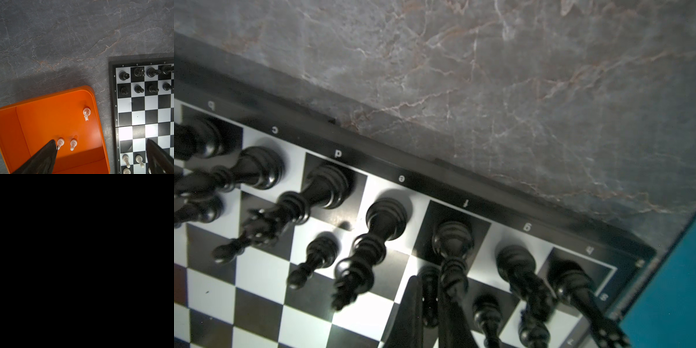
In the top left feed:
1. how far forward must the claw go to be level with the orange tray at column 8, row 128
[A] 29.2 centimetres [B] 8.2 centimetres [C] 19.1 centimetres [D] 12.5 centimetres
[B] 8.2 centimetres
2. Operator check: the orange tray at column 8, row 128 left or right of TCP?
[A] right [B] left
[B] left
